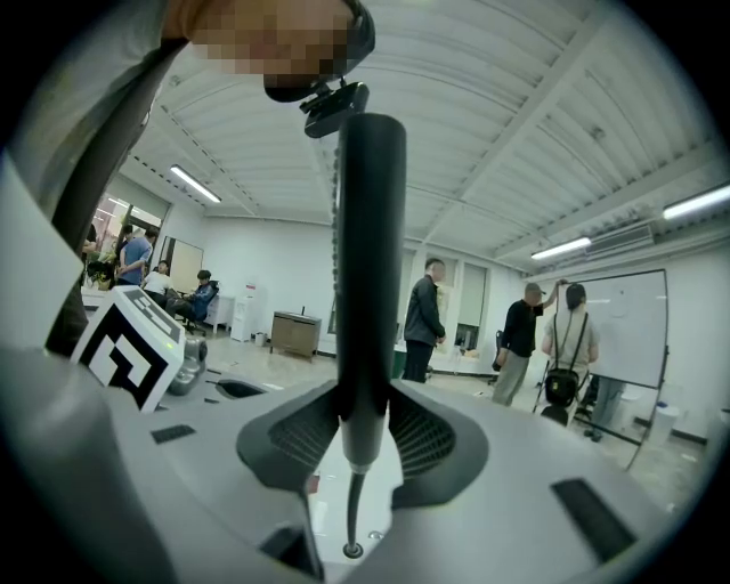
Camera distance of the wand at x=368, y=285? 2.6 in
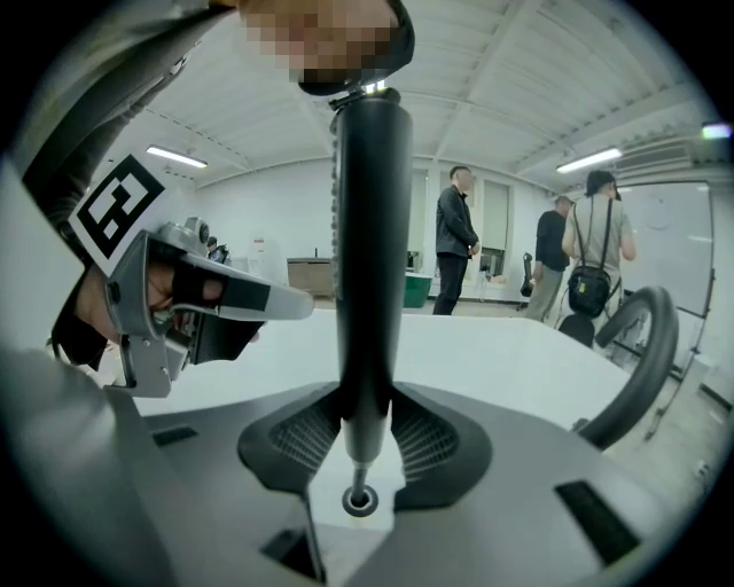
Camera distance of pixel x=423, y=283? 98.9 in
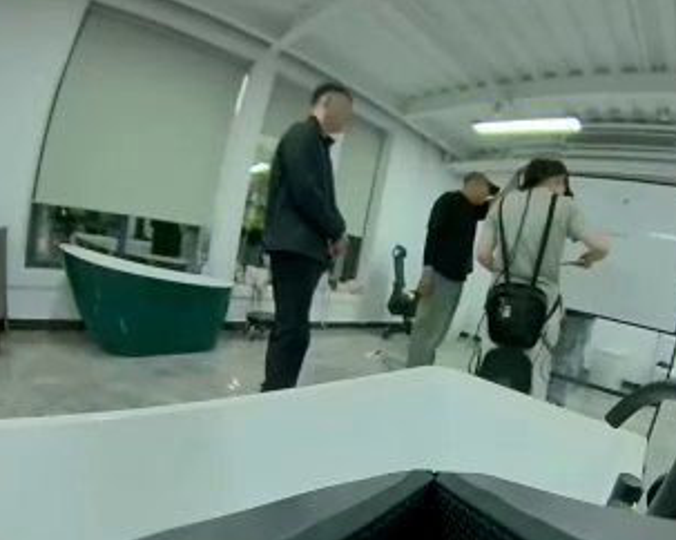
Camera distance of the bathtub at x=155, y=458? 20.7 in
